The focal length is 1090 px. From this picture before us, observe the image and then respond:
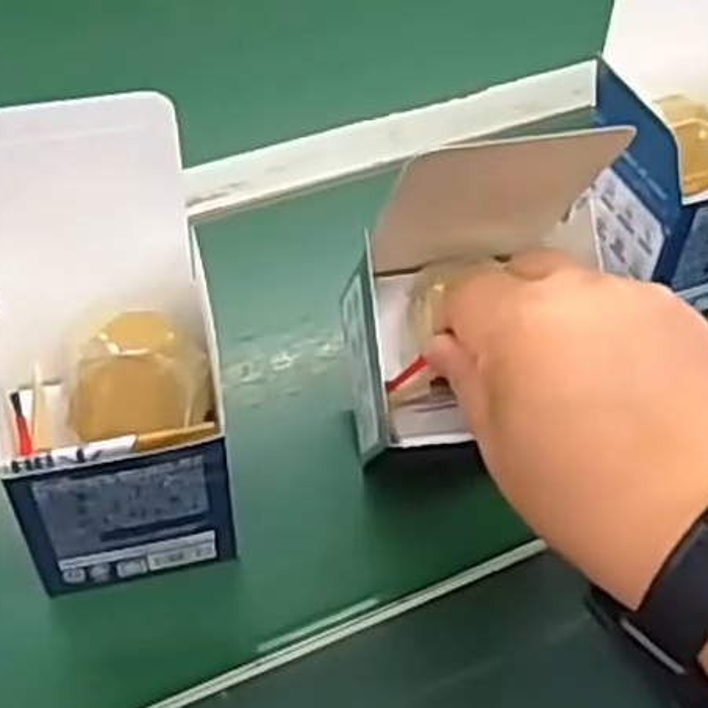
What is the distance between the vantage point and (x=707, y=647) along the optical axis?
0.310 m

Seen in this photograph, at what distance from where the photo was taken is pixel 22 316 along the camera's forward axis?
0.445 meters

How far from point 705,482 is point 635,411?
0.028m

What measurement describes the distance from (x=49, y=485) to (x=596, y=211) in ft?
1.023

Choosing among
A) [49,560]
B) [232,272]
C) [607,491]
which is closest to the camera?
[607,491]

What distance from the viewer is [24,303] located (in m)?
0.441

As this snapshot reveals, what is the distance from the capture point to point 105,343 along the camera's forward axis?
16.99 inches

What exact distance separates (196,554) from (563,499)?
0.188 metres

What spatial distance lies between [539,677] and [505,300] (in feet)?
0.584

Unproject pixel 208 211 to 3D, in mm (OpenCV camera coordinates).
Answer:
(-80, -79, 607)

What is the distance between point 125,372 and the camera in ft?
1.413

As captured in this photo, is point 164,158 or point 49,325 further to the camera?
point 49,325

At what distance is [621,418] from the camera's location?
0.319m

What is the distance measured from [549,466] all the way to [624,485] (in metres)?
0.024

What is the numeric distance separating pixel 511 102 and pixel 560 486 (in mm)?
386

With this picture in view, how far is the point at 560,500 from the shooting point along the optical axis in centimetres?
33.5

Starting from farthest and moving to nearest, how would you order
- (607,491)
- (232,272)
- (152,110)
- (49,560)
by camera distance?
(232,272) > (49,560) > (152,110) > (607,491)

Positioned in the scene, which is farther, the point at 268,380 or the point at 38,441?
the point at 268,380

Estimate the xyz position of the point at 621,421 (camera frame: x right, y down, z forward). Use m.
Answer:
(0.079, 0.020, 0.319)

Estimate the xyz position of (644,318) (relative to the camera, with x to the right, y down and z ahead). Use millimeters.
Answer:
(89, -11, 331)

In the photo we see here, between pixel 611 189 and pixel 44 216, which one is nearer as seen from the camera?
pixel 44 216

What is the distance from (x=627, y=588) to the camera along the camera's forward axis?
326mm

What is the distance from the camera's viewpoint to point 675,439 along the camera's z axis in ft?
1.036
